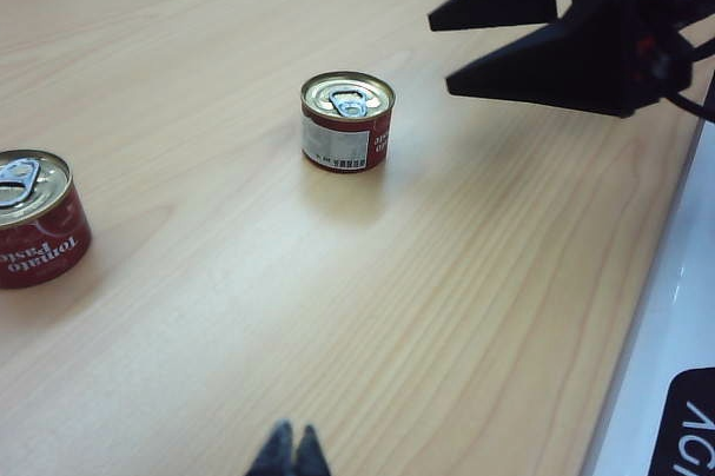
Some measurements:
Can you tell how far the can at <25, 229> is from the camera?
22.2 cm
So is the can at <25, 229> left of the fingers, or right of them?
Left
